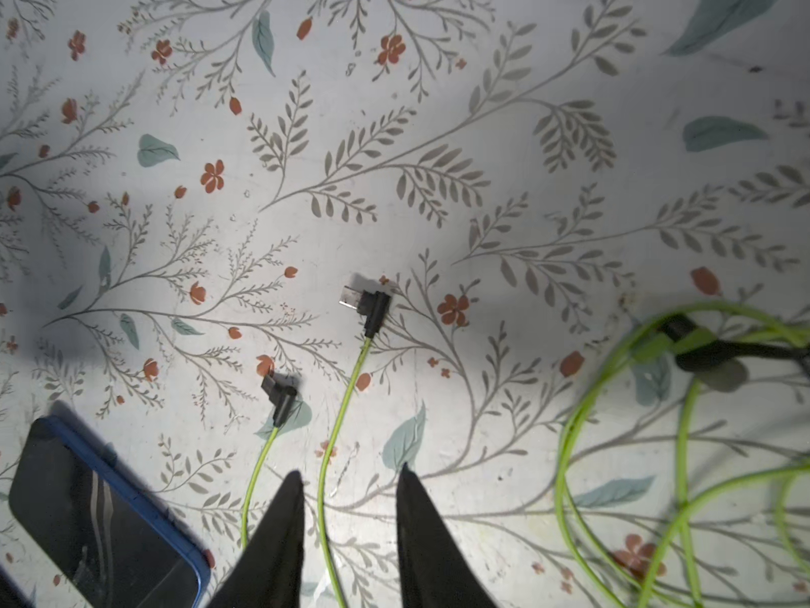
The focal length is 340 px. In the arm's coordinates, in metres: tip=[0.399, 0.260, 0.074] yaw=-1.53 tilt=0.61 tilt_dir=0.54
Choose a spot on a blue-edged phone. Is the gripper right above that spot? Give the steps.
Blue-edged phone: pixel (104, 533)
Going straight down, the gripper lands at: (399, 430)
Error right in the picture ≈ -0.171 m
Error up in the picture ≈ -0.069 m
Picture right, in the arm's axes = (cos(yaw), sin(yaw)) = (cos(-1.53), sin(-1.53)) = (0.041, -0.999)
Picture up, in the arm's axes = (-sin(yaw), cos(yaw)) = (0.999, 0.041)
Move = error right × picture right + error up × picture up = -0.171 × (0.041, -0.999) + (-0.069) × (0.999, 0.041) = (-0.076, 0.168) m
Target = tip + move = (0.399, 0.260) + (-0.076, 0.168) = (0.323, 0.428) m
Distance to move = √((-0.076)² + 0.168²) = 0.184 m
Lined up (within 0.02 m)? 0.184 ≥ 0.02, so no
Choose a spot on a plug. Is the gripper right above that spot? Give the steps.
Plug: pixel (371, 305)
Going straight down, the gripper lands at: (399, 430)
Error right in the picture ≈ -0.012 m
Error up in the picture ≈ 0.052 m
Picture right, in the arm's axes = (cos(yaw), sin(yaw)) = (cos(-1.53), sin(-1.53)) = (0.041, -0.999)
Picture up, in the arm's axes = (-sin(yaw), cos(yaw)) = (0.999, 0.041)
Move = error right × picture right + error up × picture up = -0.012 × (0.041, -0.999) + 0.052 × (0.999, 0.041) = (0.051, 0.014) m
Target = tip + move = (0.399, 0.260) + (0.051, 0.014) = (0.450, 0.274) m
Distance to move = √(0.051² + 0.014²) = 0.053 m
Lined up (within 0.02 m)? 0.053 ≥ 0.02, so no
